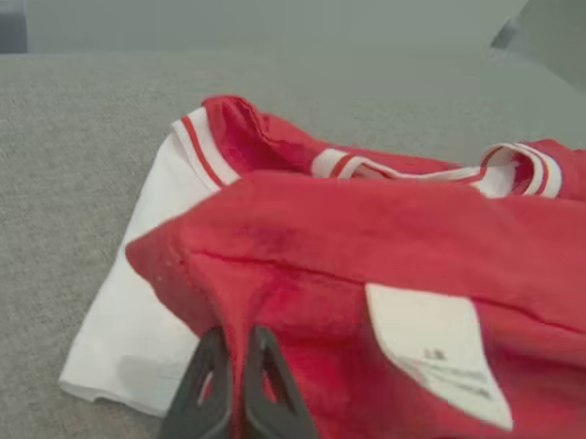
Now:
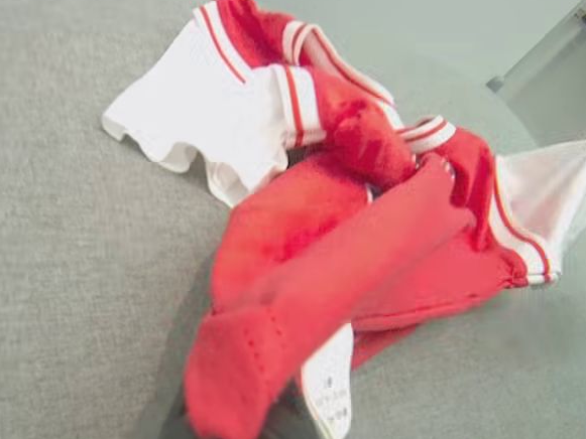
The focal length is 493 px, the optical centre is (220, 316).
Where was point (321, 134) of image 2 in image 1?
moved
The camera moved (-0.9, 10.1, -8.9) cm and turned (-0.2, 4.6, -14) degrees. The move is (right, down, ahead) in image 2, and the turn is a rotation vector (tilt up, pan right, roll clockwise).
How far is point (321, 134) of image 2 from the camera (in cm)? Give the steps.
Match in image 1: it moved, so can't triangulate
Depth ≈ 23.6 cm
